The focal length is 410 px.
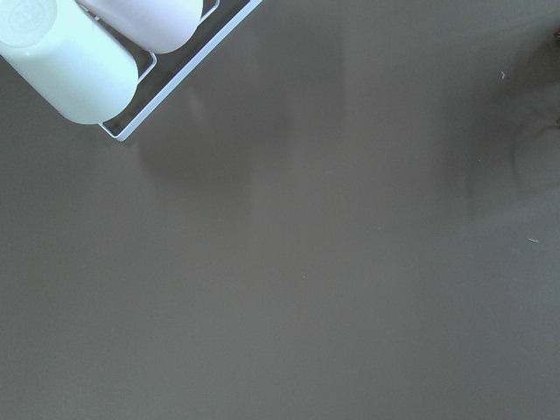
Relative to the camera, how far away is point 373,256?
38.7cm

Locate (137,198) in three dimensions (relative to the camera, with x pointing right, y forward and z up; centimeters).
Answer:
(-14.0, 40.1, 1.4)

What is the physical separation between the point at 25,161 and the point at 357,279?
0.35 meters

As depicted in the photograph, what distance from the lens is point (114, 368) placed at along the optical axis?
387 millimetres

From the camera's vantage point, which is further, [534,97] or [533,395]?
[534,97]

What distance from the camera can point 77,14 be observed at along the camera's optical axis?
26.2 cm

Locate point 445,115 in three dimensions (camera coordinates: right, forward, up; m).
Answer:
(0.161, 0.396, 0.094)

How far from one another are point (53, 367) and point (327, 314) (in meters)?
0.27

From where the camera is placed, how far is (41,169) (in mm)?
407

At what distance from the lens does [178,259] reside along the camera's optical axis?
1.293ft

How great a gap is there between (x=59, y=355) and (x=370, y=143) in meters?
0.36

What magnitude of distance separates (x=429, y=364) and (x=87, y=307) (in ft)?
1.08

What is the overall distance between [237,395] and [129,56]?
31.0 cm

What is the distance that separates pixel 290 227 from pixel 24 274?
0.870 ft

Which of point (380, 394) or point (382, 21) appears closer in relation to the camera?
point (380, 394)

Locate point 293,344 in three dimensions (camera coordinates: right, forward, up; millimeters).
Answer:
(12, 383, -124)

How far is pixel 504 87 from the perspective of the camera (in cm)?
39.6

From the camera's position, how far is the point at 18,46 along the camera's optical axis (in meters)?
0.25

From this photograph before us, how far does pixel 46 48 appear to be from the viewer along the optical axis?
0.25m

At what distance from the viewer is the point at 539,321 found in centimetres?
37.6

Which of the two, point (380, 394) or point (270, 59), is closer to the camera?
point (380, 394)
